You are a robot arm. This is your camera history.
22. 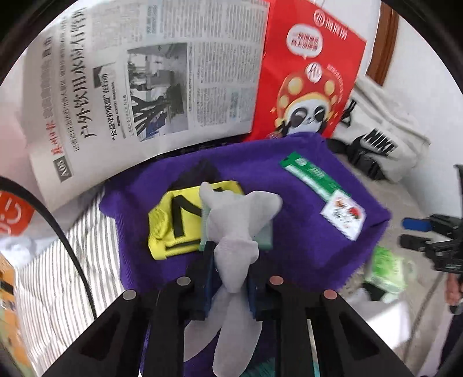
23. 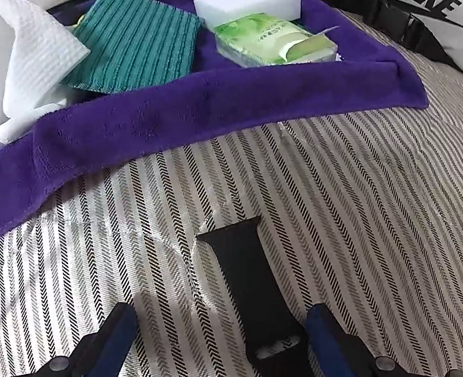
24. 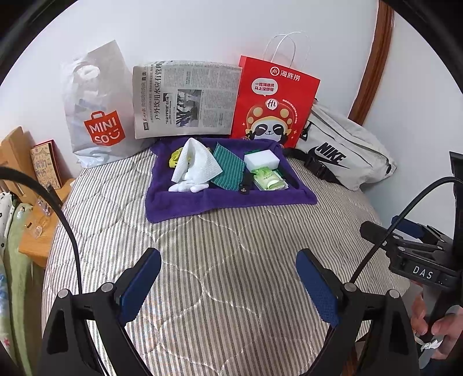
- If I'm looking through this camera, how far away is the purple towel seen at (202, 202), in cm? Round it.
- 32 cm
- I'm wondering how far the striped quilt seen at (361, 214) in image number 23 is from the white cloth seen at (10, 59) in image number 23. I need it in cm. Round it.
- 21 cm
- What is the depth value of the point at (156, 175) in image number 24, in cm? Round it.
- 34 cm
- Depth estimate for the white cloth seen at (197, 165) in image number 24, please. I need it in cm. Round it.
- 35 cm
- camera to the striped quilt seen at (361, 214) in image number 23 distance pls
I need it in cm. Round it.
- 14 cm
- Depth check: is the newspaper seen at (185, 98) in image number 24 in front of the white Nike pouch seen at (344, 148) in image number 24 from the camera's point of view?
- yes
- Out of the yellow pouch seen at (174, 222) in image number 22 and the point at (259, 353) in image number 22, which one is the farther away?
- the yellow pouch seen at (174, 222) in image number 22
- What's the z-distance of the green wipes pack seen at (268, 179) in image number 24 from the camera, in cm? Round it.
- 39 cm
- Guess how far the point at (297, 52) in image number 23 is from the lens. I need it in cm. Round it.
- 16 cm
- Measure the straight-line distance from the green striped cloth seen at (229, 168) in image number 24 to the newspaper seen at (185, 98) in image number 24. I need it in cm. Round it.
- 21 cm
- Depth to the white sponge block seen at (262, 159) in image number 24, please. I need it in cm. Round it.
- 43 cm
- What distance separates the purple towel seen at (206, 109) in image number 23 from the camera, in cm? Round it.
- 14 cm
